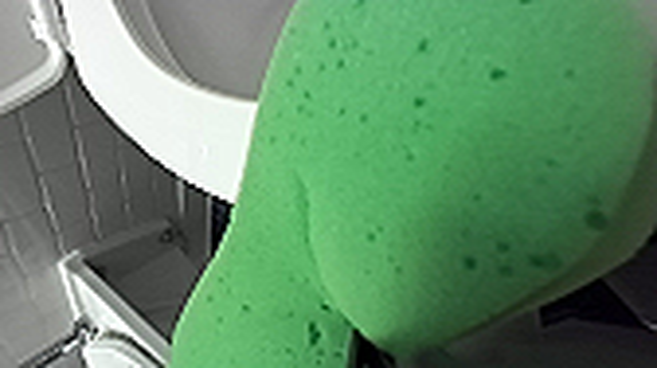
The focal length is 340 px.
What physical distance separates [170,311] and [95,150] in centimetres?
44.1

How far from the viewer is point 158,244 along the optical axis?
1004mm

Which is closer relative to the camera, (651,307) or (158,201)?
(651,307)

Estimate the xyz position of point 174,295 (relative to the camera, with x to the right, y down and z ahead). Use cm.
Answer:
(-40.2, 30.0, 94.3)

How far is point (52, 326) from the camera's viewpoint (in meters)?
0.87

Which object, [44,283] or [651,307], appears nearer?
[651,307]

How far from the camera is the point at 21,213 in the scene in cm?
68.1

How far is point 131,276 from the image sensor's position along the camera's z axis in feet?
3.15

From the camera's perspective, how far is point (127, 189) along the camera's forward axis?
86.2cm

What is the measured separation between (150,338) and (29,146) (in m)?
0.44

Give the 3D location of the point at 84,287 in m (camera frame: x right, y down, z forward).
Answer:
(-0.539, 0.231, 0.778)

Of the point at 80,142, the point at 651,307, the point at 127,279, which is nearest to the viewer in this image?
the point at 651,307

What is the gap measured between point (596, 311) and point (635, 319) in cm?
2.7

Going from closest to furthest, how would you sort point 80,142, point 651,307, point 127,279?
point 651,307 → point 80,142 → point 127,279

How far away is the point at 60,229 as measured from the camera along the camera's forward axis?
766mm

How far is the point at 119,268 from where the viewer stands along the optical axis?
0.92 metres

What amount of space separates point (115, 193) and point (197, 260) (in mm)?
489

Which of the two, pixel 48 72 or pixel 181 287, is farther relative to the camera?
pixel 181 287

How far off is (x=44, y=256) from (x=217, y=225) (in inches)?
19.53

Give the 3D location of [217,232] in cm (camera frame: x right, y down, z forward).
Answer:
(-35.8, 16.1, 119.6)

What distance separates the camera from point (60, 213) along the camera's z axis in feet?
2.46

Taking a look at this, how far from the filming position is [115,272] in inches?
35.94

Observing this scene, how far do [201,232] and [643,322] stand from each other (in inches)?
44.97
